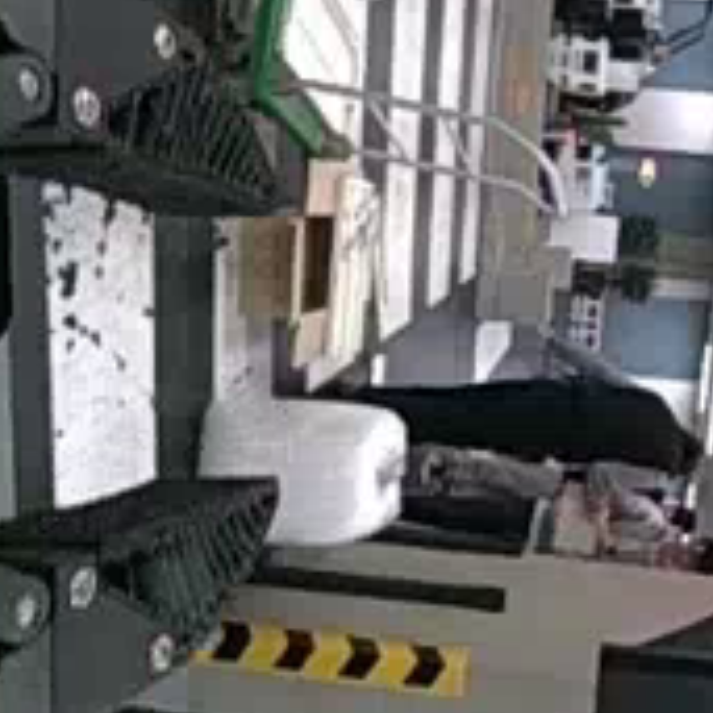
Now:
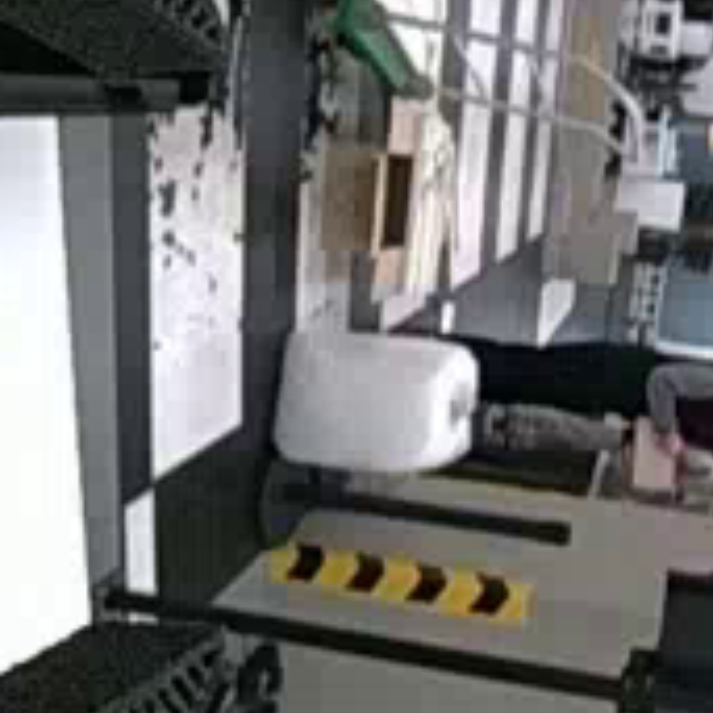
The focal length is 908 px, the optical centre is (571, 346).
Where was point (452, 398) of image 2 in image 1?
[379, 465]
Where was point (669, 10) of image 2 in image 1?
[595, 49]
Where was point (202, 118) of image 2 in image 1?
[103, 195]
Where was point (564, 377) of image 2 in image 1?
[497, 430]
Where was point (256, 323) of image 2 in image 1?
[170, 399]
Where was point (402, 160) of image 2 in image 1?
[322, 221]
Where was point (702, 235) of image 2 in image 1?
[638, 265]
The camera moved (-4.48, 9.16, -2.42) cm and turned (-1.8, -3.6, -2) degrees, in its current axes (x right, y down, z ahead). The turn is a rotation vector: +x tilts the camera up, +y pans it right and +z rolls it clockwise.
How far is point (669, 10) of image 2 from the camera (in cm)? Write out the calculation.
Match in image 1: (595, 49)
Lens distortion: small
Corrected for the turn = (595, 49) rotated by (1.8, 3.6, 2) degrees = (664, 18)
Shift in y = 18 − 10 = 8 px, too small to triangulate
Depth by eye ≈ 888.6 cm
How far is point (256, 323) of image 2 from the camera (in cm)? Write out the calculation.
Match in image 1: (170, 399)
Lens distortion: small
Corrected for the turn = (170, 399) rotated by (1.8, 3.6, 2) degrees = (236, 357)
Shift in y = 357 − 323 = 34 px
Pixels from centre = 357 − 346 = 11 px
Depth = (focal length × move down − pixels from centre × move ahead) ÷ shift = (908 × 9.16 − 11 × (-2.42)) ÷ 34 = (8317.28 − (-26.62)) ÷ 34 = 8343.9 ÷ 34 = 245.4 cm
